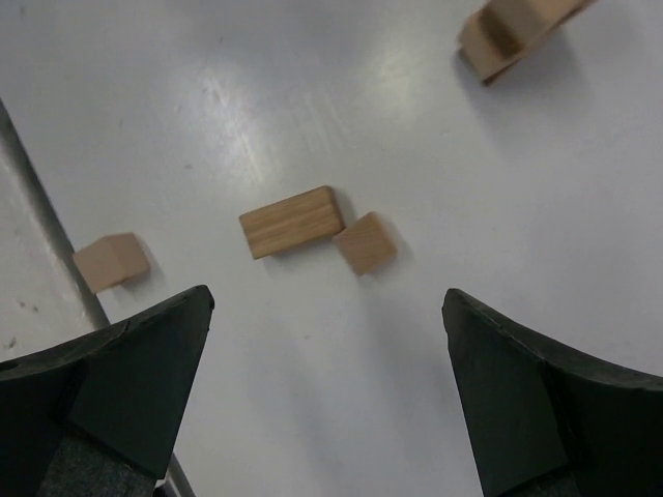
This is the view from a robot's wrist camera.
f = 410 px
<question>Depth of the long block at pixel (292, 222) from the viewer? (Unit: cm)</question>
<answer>26.0 cm.</answer>
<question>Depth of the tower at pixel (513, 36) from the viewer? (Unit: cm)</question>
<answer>20.0 cm.</answer>
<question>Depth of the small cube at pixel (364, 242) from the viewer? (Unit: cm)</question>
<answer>25.8 cm.</answer>
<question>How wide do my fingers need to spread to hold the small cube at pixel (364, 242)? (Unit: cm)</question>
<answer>3.3 cm.</answer>
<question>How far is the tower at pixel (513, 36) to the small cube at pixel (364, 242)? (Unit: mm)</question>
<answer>137 mm.</answer>
